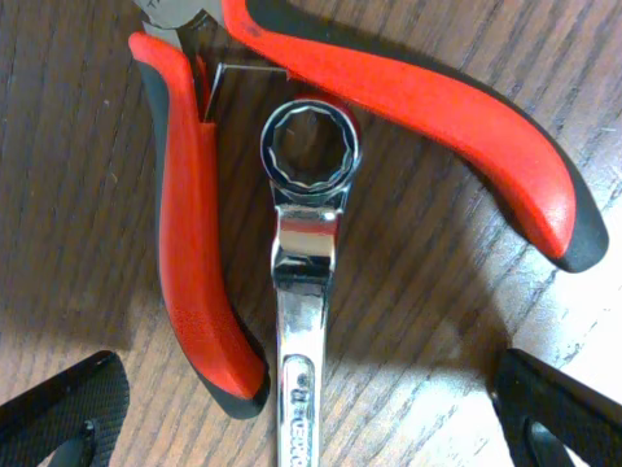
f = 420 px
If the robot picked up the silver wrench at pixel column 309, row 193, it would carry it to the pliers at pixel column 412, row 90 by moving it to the right in the frame.
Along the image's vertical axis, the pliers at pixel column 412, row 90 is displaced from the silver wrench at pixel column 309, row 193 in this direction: up.
